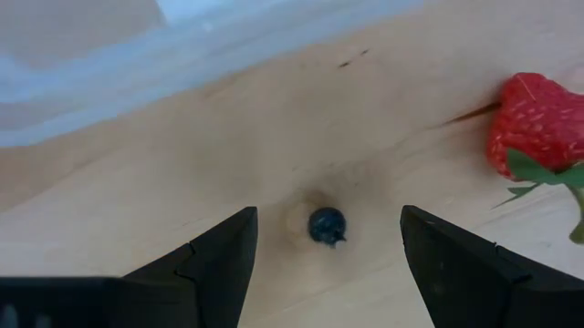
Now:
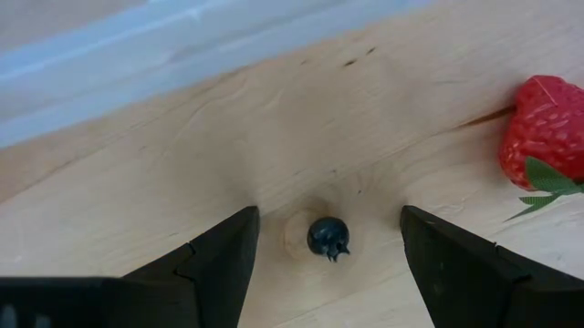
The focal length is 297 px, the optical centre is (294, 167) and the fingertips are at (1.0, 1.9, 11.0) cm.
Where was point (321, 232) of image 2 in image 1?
[319, 222]
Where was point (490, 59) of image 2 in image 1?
[476, 59]
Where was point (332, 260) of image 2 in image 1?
[330, 247]
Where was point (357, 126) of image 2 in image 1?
[352, 123]
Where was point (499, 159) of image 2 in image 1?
[486, 152]
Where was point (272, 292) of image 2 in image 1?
[277, 279]
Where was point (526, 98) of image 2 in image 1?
[510, 94]
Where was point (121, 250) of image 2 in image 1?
[138, 239]
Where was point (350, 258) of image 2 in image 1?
[347, 245]
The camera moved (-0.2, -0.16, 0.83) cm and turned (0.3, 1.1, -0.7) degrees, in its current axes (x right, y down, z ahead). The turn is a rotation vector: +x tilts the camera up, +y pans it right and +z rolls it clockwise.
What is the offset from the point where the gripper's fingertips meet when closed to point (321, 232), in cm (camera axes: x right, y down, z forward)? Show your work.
In image 1: (319, 222)
Lens distortion: small
Without the rotation = (319, 222) rotated by (-0.3, -1.1, 0.7) degrees = (313, 224)
Shift in x = 313 - 321 = -8 px, too small to triangulate
Depth ~ 10.6 cm
Right of the camera = (x - centre x) * depth / focal length = (321 - 294) * 10.6 / 297 = 1.0 cm
Down from the camera = (y - centre y) * depth / focal length = (232 - 167) * 10.6 / 297 = 2.3 cm
Offset = (right, down, depth) - fingertips = (1.0, 2.3, 10.6) - (1.0, 1.9, 11.0) = (0.0, 0.4, -0.4) cm
Between the fingers? yes
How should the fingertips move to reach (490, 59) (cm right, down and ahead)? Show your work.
In image 1: (476, 59)
Lens distortion: small
Without the rotation = (476, 59) rotated by (-0.3, -1.1, 0.7) degrees = (469, 64)
Shift in x = 469 - 490 = -21 px
Pixels from centre = 469 - 294 = 175 px
Depth = (focal length * move right - pixels from centre * move ahead) / shift = (297 * (-0.2) - 175 * 0.83) / (-21) = (-59.4 - 145.25) / (-21) = -204.65 / (-21) = 9.7 cm
Right of the camera = (x - centre x) * depth / focal length = (490 - 294) * 9.7 / 297 = 6.4 cm
Down from the camera = (y - centre y) * depth / focal length = (59 - 167) * 9.7 / 297 = -3.5 cm
Offset = (right, down, depth) - fingertips = (6.4, -3.5, 9.7) - (1.0, 1.9, 11.0) = (5.4, -5.4, -1.3) cm
Between the fingers? no
